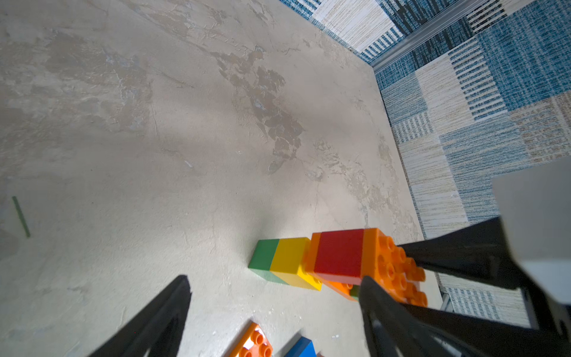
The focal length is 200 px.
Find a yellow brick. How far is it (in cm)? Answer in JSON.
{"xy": [292, 249], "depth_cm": 18.3}
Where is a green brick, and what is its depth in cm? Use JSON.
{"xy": [260, 262], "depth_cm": 20.6}
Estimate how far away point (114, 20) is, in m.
0.20
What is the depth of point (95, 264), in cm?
14.2
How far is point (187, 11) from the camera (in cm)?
25.4
